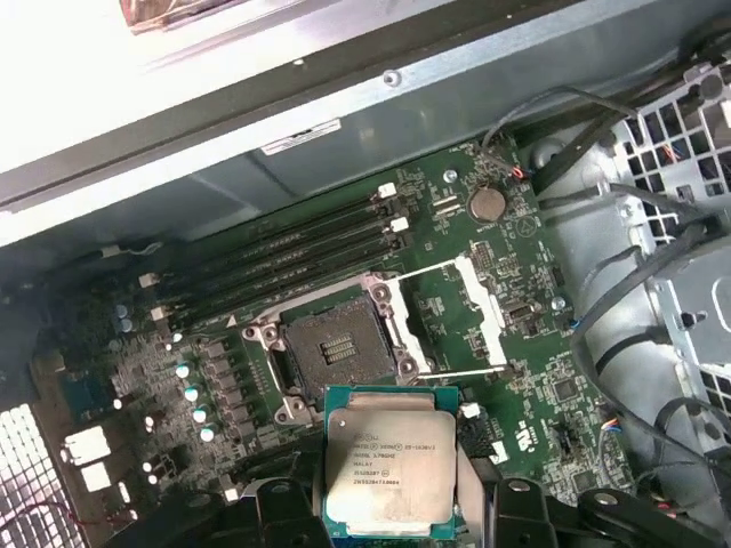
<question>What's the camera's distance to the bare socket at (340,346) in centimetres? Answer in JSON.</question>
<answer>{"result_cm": 27.6}</answer>
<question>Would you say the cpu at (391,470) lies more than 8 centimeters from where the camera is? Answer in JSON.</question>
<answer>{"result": true}</answer>
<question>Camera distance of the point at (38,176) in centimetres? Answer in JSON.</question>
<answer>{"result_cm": 12.5}</answer>
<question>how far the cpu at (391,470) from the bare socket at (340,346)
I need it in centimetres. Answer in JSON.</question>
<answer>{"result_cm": 13.4}</answer>
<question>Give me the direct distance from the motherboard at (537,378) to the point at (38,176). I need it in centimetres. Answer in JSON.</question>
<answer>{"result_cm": 26.6}</answer>
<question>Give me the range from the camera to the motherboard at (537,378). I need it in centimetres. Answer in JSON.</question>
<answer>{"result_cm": 27.8}</answer>
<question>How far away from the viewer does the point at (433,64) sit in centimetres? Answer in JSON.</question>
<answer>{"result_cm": 12.4}</answer>
